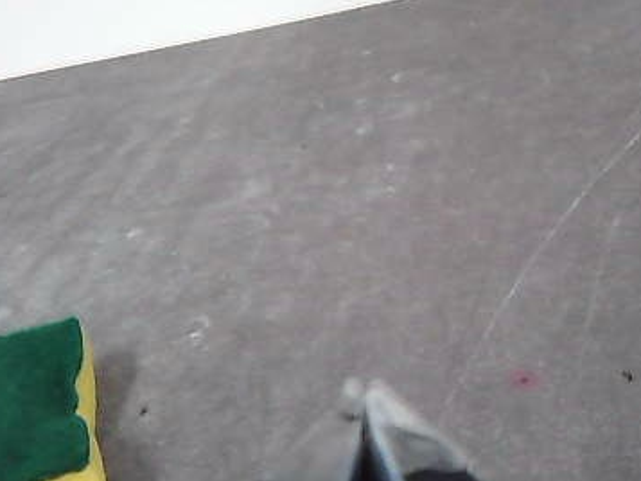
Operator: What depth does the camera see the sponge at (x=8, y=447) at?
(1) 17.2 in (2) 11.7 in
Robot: 2
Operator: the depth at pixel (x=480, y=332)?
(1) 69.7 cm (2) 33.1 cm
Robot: 2
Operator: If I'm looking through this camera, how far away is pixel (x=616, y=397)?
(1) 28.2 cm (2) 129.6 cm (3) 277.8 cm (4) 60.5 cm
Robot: 1
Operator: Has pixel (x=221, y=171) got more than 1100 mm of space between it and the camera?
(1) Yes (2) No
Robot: 2
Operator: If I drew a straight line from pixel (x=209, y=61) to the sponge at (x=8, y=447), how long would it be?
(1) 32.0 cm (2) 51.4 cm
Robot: 2
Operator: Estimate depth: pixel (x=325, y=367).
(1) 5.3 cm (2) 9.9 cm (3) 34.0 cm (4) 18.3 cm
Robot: 3
